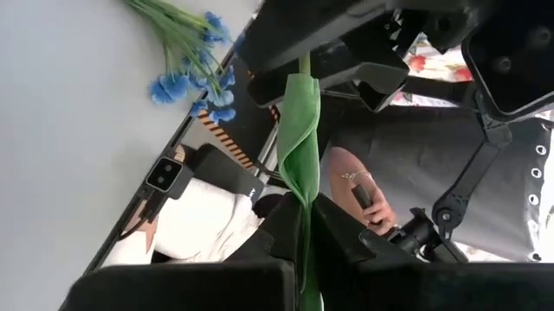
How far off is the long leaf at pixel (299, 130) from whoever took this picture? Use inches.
Roughly 4.6 in from the viewpoint.
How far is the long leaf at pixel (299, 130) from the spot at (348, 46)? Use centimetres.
Straight line: 4.3 cm.
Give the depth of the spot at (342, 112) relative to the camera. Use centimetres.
That's 236.0 cm.
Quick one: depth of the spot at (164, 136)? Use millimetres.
Close to 387 mm.
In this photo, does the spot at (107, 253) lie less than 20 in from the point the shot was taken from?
Yes
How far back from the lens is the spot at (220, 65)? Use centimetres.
I'd estimate 43.9 cm.
